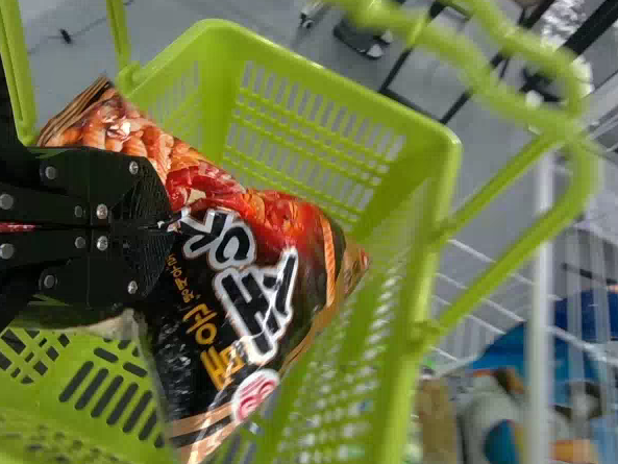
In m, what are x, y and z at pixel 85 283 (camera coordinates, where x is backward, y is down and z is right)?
(-0.120, 0.015, -0.065)

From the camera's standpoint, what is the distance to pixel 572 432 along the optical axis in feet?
1.156

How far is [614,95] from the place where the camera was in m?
0.308

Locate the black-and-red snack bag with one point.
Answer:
(233, 259)

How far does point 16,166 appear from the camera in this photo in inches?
3.94

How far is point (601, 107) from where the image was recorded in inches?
12.53

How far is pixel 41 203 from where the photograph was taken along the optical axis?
104 millimetres

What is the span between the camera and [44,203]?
104mm

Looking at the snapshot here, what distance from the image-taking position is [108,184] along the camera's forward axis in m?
0.131

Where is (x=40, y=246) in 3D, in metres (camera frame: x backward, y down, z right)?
(-0.103, 0.004, -0.068)

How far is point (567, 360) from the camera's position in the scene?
0.383 metres
